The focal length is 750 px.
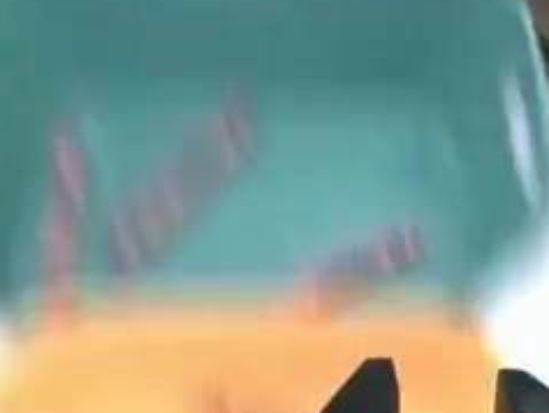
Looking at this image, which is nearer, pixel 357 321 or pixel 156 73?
pixel 357 321

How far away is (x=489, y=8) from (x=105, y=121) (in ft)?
0.542

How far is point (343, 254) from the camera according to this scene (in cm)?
29.3

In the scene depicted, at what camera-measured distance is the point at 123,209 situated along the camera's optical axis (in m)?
0.309

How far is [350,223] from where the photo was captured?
0.300 meters

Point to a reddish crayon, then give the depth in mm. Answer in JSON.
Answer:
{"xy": [369, 265], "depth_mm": 289}

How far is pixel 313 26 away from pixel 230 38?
1.33 inches

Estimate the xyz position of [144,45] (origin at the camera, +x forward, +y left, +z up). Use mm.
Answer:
(315, 50, 64)

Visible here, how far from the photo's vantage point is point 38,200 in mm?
310

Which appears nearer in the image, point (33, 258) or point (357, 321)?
point (357, 321)

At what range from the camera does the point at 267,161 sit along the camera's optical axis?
31.9 centimetres

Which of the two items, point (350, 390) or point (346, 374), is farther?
point (346, 374)

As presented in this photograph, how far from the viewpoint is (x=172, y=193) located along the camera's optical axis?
1.026 feet

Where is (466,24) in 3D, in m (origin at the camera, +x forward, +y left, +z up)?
(0.281, -0.073, 0.068)

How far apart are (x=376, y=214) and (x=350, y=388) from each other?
214mm

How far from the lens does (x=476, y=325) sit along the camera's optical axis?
0.215m

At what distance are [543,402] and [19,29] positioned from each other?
0.267 meters

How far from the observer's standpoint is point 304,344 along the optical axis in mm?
232
